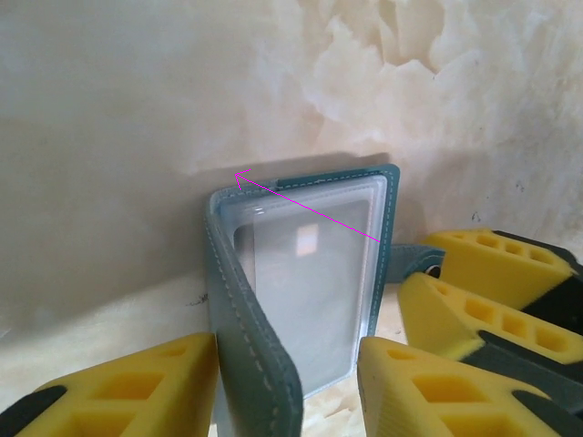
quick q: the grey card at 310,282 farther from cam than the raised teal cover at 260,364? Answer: Yep
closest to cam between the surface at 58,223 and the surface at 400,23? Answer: the surface at 58,223
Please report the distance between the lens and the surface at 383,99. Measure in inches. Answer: Somewhere near 5.5 inches.
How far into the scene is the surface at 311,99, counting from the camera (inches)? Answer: It's 4.8 inches away.
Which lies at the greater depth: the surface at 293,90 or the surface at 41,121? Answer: The surface at 293,90 is the more distant one.
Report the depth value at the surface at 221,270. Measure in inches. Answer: Its depth is about 3.4 inches.
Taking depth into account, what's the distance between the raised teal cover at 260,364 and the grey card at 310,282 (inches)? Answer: Roughly 3.3 inches.
